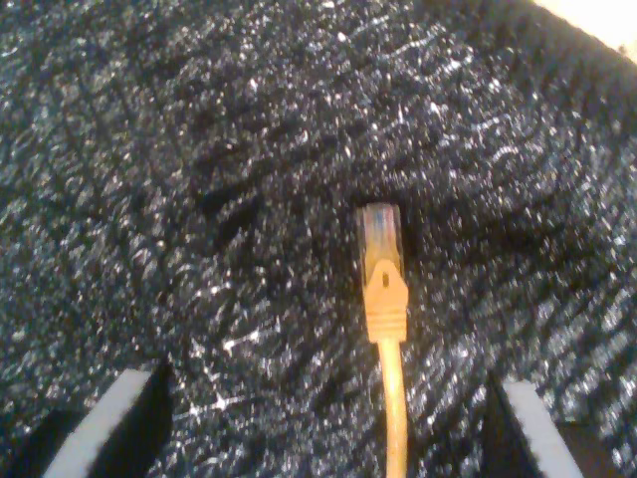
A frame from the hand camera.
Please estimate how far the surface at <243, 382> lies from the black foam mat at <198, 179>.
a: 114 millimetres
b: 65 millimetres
b: 65 millimetres
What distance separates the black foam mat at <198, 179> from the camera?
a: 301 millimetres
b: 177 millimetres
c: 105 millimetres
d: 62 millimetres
b: 177 millimetres
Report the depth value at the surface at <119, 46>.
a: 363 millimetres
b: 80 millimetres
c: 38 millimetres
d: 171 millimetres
d: 171 millimetres
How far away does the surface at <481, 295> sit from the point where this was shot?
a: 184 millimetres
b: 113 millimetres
a: 184 millimetres
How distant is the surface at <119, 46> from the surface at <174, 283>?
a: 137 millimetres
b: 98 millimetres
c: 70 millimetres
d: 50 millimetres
c: 70 millimetres
